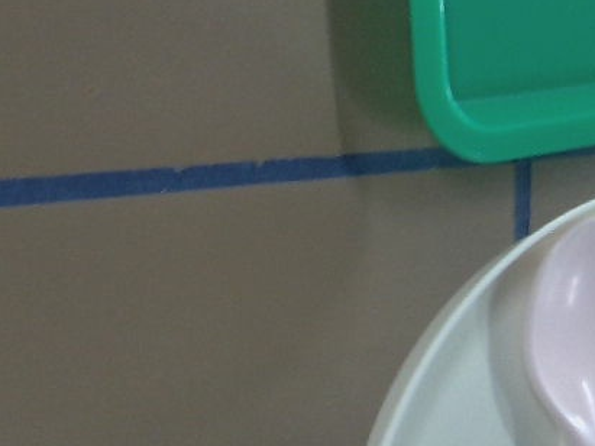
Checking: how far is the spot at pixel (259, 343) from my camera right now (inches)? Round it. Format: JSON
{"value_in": 11}
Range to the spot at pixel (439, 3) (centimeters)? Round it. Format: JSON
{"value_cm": 25}
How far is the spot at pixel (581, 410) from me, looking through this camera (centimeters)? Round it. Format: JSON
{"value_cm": 17}
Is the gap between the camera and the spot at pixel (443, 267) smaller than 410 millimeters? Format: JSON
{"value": true}
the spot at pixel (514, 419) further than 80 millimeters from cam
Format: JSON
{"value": true}
